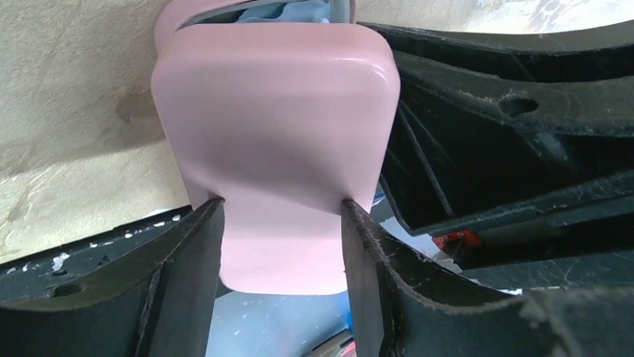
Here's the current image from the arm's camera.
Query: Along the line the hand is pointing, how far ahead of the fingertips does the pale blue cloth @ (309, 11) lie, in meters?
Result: 0.043 m.
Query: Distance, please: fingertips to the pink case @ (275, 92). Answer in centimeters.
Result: 5.5 cm.
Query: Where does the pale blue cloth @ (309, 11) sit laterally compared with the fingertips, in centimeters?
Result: Right: 1.0 cm.
